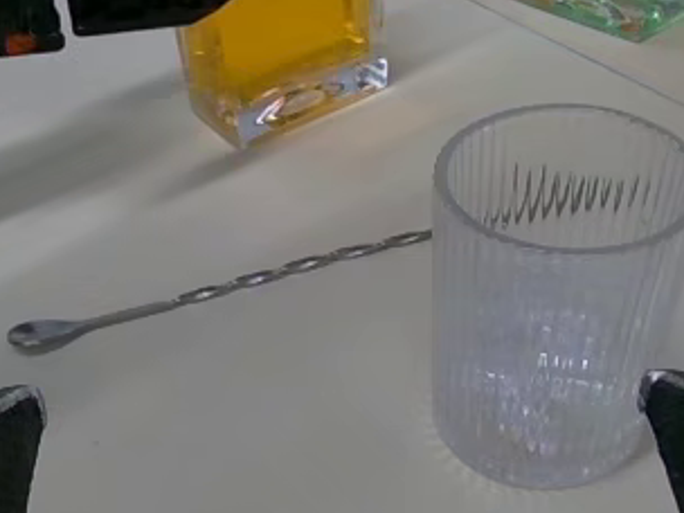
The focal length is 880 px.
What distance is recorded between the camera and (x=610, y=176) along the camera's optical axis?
261mm

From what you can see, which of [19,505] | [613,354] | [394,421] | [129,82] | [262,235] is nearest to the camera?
[19,505]

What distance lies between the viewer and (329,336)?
319 millimetres

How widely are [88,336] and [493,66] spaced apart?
0.844 ft

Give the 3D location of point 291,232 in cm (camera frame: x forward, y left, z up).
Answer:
(36.9, 2.1, 0.9)

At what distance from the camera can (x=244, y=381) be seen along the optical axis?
0.998ft

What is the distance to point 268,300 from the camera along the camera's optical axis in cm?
33.7

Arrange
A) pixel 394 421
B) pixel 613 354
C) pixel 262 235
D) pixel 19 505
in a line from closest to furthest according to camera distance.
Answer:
1. pixel 19 505
2. pixel 613 354
3. pixel 394 421
4. pixel 262 235

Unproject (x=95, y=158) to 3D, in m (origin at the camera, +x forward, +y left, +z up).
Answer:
(0.425, 0.119, 0.047)

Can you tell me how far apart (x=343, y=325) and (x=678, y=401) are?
8.90 inches

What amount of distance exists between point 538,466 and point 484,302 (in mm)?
59

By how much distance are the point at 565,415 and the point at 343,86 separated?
250 mm

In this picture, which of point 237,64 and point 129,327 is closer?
point 129,327

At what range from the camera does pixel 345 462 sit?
27.7 cm

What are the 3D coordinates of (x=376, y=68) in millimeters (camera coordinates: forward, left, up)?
(456, -16, 93)

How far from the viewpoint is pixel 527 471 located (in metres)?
0.259

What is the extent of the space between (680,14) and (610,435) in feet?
1.025

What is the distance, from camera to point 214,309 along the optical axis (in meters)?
0.334

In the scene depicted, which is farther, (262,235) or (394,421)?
(262,235)

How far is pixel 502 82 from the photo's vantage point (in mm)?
456

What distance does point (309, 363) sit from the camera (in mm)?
310

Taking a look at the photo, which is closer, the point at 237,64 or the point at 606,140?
the point at 606,140

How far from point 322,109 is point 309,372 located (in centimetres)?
17.7
